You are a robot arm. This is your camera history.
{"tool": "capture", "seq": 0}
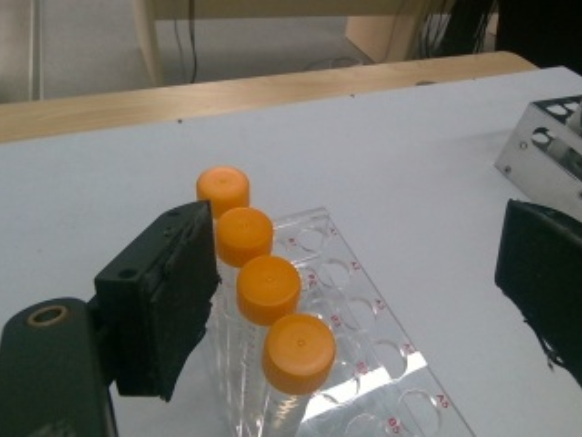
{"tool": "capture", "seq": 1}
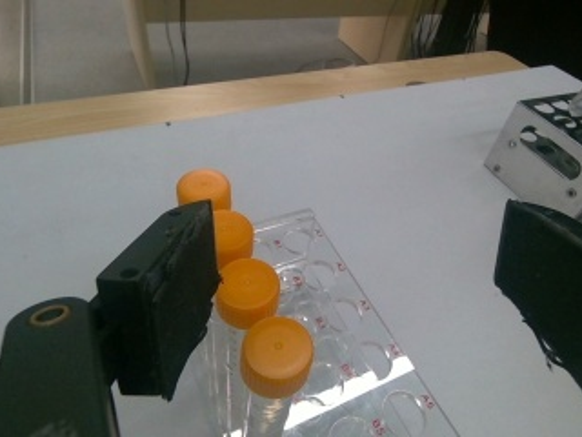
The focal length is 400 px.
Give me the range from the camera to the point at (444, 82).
51.6 cm
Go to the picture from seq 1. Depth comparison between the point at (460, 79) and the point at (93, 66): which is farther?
The point at (93, 66)
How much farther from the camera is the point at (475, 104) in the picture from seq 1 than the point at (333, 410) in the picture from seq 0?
33.1 cm
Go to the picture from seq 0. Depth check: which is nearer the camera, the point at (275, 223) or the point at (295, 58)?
The point at (275, 223)
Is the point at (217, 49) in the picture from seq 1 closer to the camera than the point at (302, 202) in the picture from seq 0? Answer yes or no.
No
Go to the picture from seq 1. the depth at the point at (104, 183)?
32.5 cm
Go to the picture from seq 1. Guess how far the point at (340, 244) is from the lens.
30.3 cm
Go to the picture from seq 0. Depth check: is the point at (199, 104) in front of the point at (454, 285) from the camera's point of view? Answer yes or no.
No
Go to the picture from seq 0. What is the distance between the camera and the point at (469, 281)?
28.6 cm
